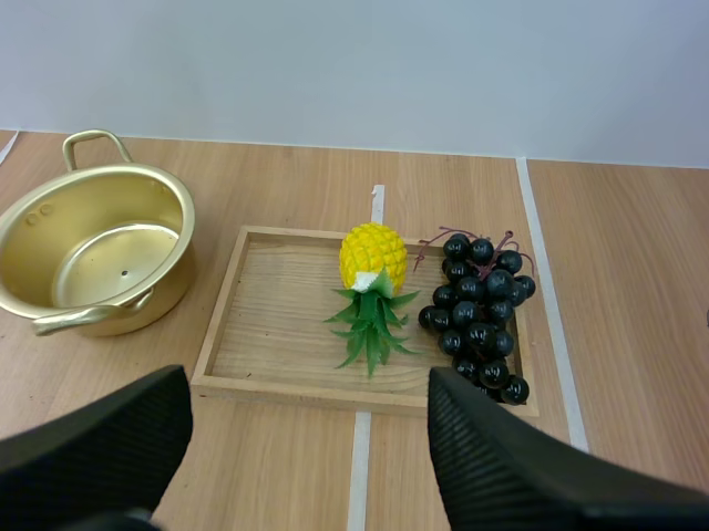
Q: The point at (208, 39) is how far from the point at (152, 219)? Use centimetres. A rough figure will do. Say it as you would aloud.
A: Nineteen centimetres
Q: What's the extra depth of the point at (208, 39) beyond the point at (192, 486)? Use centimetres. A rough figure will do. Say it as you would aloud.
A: Eleven centimetres
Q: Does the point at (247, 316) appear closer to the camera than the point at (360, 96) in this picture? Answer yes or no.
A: Yes
